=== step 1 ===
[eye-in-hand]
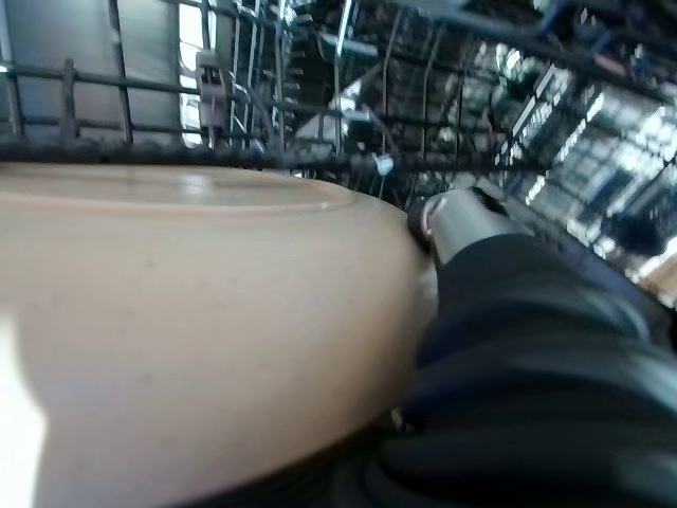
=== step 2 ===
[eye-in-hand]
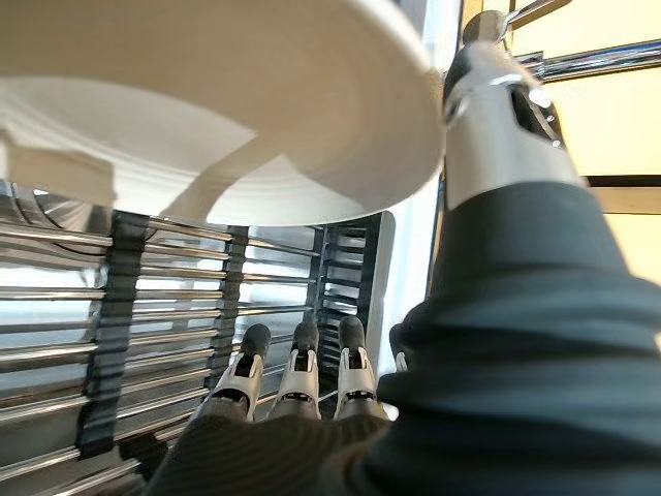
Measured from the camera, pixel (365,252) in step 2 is 32.3 centimeters away.
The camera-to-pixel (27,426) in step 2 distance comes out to 16.3 centimeters.
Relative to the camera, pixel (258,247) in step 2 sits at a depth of 27.5 centimeters.
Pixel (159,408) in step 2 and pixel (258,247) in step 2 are 13.6 centimeters apart.
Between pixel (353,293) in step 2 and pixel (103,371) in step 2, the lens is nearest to pixel (103,371) in step 2.
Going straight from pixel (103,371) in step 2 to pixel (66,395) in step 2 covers 2.0 centimeters.
